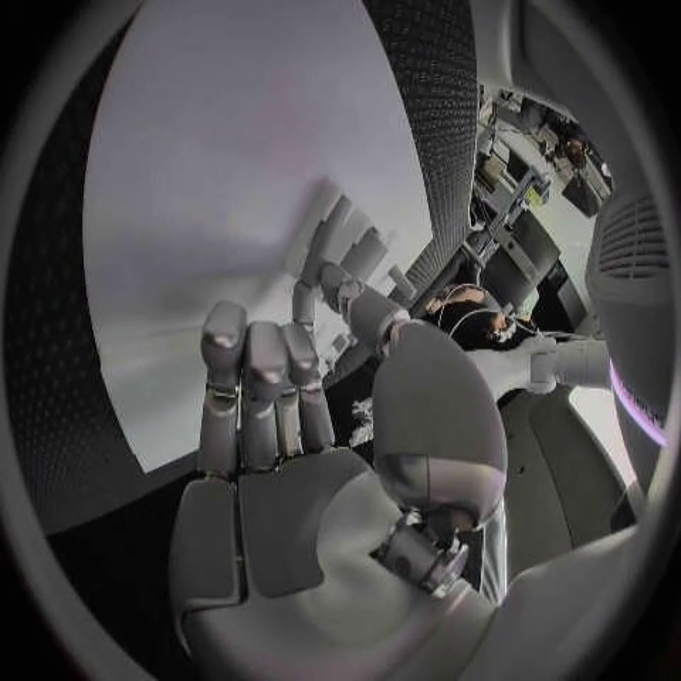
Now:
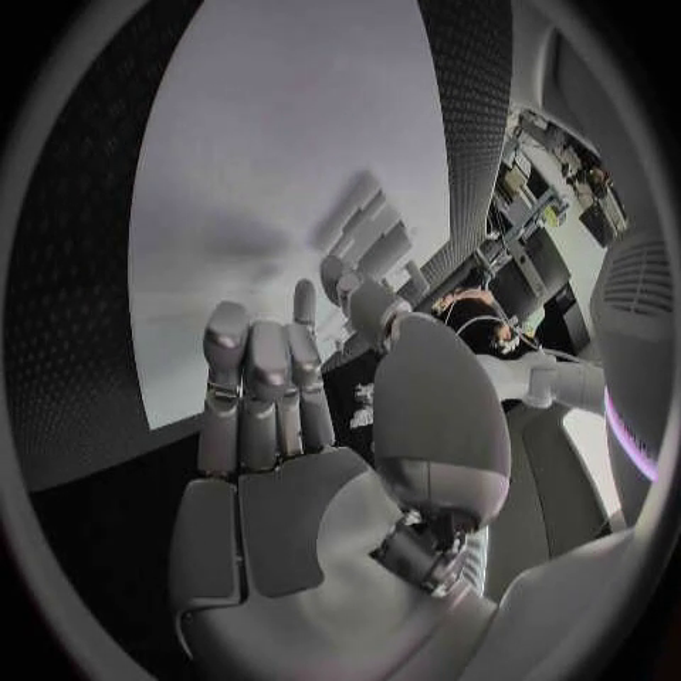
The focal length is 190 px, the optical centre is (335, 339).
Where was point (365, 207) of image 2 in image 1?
[327, 218]
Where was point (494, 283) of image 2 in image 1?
[485, 273]
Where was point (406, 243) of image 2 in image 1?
[381, 249]
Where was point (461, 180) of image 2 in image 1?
[437, 176]
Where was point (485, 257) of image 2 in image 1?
[473, 249]
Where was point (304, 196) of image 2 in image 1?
[262, 215]
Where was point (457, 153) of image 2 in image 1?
[429, 153]
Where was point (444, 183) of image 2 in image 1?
[418, 181]
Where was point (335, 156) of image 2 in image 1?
[289, 169]
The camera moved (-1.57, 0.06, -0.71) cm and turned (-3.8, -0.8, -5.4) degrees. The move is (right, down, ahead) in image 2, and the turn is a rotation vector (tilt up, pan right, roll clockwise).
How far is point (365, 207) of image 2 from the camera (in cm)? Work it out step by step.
Match in image 1: (327, 218)
Lens distortion: too large to triangulate
Depth ≈ 11.7 cm
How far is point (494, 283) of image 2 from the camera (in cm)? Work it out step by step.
Match in image 1: (485, 273)
Lens distortion: too large to triangulate
Depth ≈ 98.0 cm
